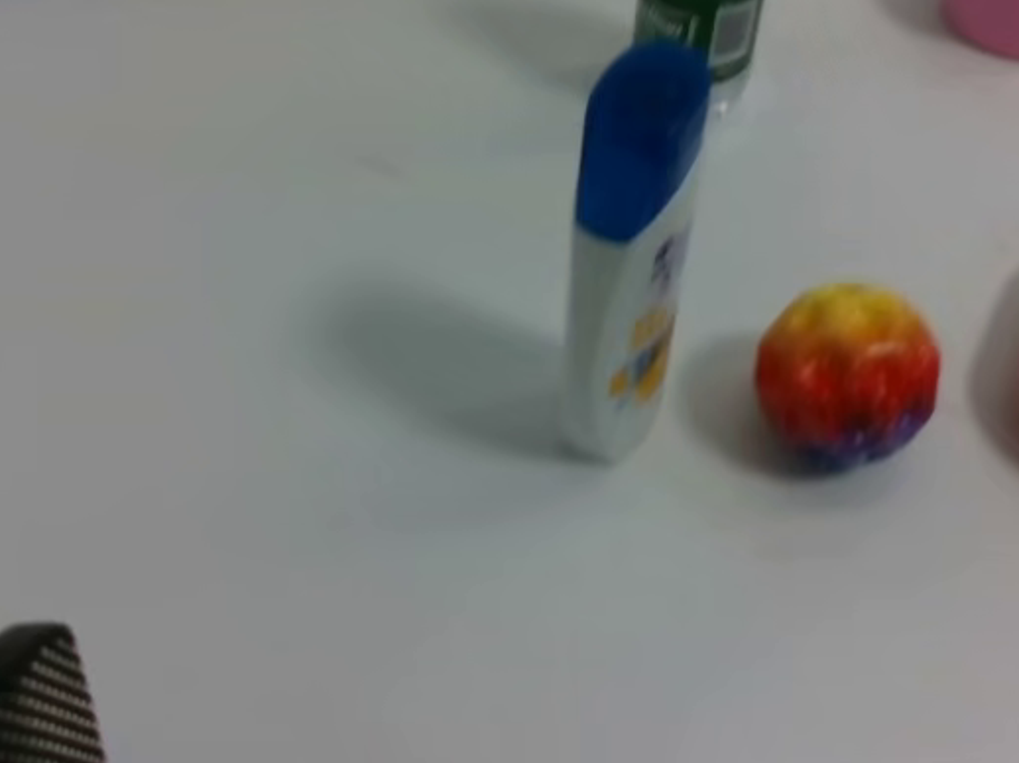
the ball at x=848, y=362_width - 6.6 cm
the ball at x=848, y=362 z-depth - 42.1 cm
